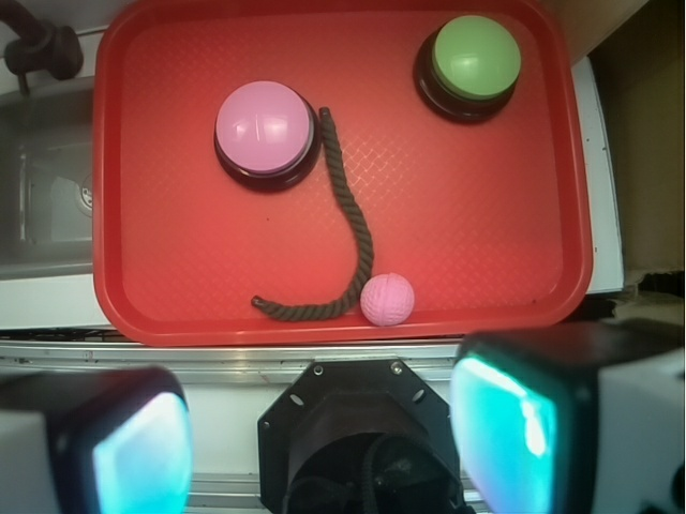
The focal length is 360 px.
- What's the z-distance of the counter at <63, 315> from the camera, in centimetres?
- about 29.2 cm
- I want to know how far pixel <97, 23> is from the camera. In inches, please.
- about 11.9 in
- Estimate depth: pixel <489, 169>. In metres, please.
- about 0.302 m
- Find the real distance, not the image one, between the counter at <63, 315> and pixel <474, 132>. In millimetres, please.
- about 391 mm
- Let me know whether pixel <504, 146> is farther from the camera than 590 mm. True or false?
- false
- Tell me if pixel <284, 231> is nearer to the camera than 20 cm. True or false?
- false
